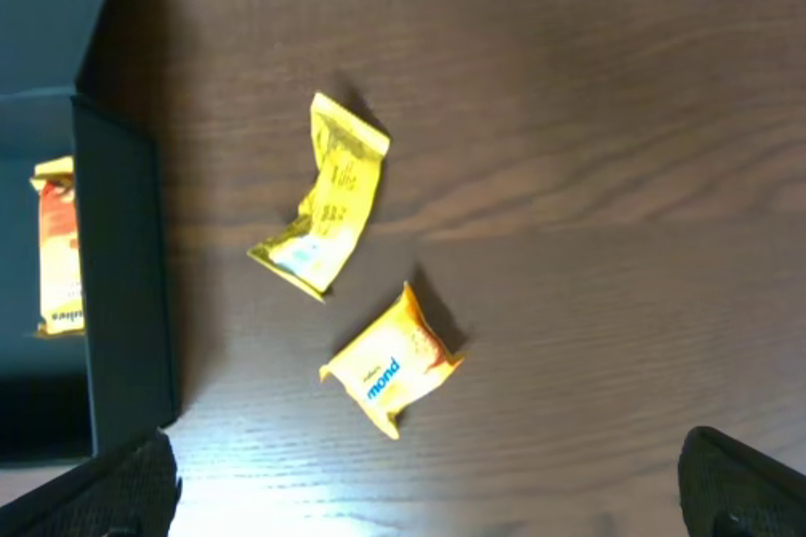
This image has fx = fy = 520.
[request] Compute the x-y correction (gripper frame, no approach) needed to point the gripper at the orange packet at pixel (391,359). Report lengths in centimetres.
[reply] 1.7 left; 9.7 down
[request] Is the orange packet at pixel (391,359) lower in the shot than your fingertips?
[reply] no
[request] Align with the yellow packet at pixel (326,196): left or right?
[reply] left
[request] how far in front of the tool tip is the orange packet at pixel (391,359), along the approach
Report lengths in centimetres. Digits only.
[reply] 18.3
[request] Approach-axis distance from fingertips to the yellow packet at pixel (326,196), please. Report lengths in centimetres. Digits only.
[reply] 21.4
